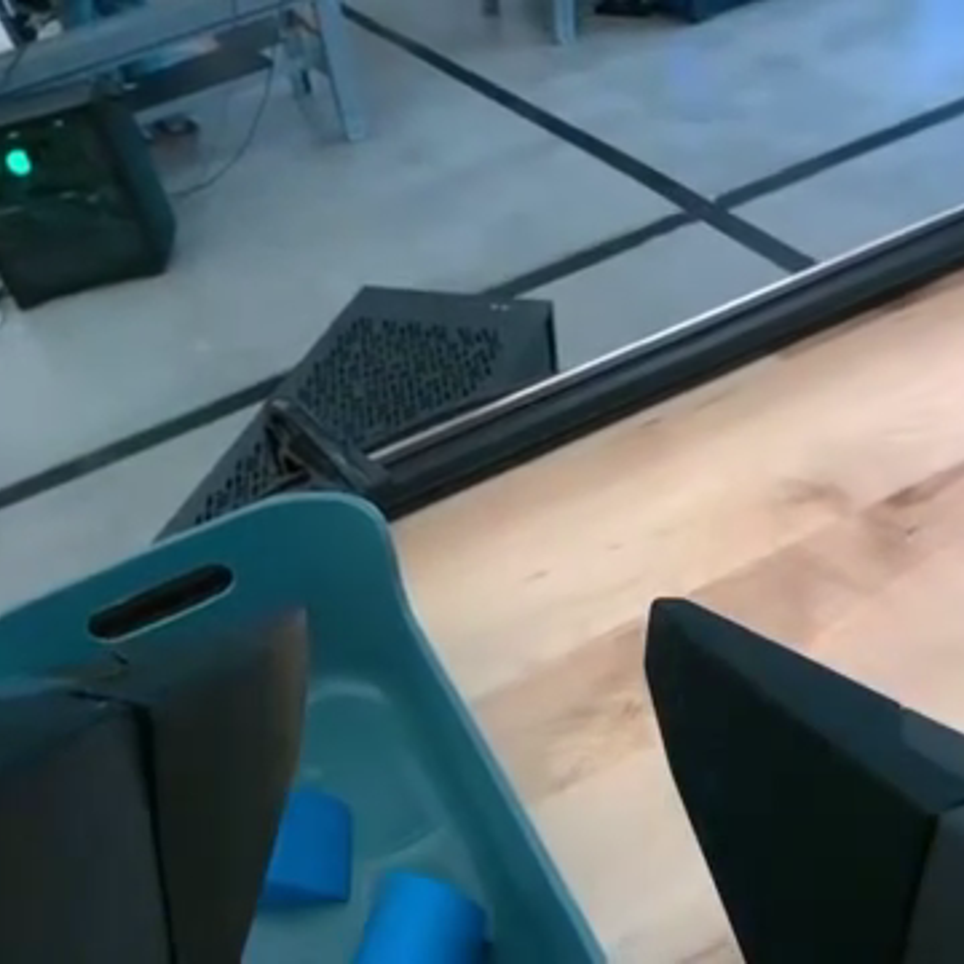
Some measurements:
### need the TCP aimed at the teal bin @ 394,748, camera frame up or down?
down

### To center the gripper's aim on the deep blue block @ 311,847, which vertical direction in the camera picture?
down

### How far to go forward till I'm level with the deep blue block @ 311,847? Measure in cm.
around 10.2 cm

### Relative to where the hand is now, is the deep blue block @ 311,847 left or right?
left

### Question for the scene: gripper goes 9.7 cm ahead in its facing direction — is the teal bin still beyond it? (yes/no)
yes

### State the lateral offset of the teal bin with respect to the gripper tips. Measure in cm.
1.0 cm to the left

